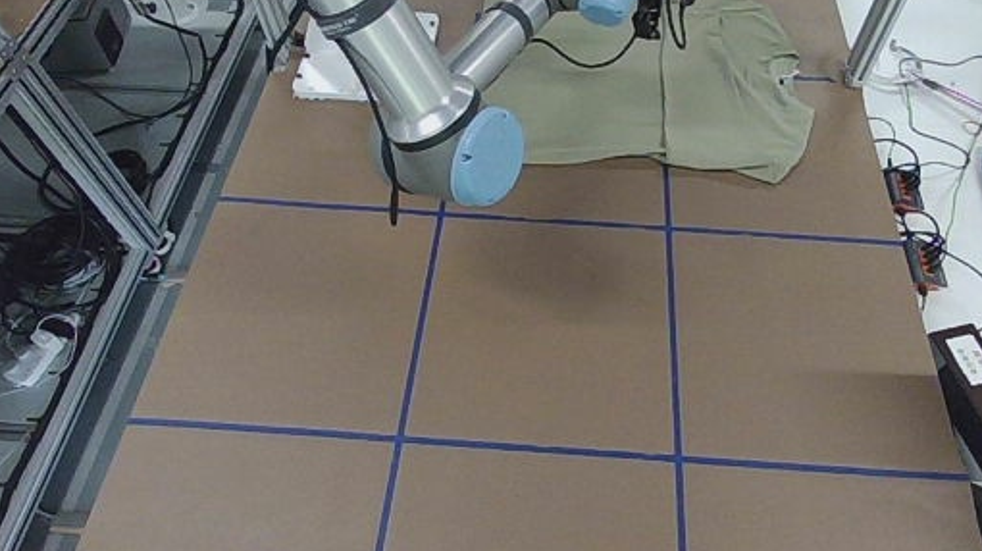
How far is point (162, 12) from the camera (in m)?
2.683
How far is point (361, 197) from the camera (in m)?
1.272
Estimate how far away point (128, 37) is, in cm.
256.5
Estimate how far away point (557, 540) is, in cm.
94.6
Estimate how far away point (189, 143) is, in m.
2.317
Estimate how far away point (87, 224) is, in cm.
203.7
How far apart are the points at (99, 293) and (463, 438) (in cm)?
146.4
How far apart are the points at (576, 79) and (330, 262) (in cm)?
61.9
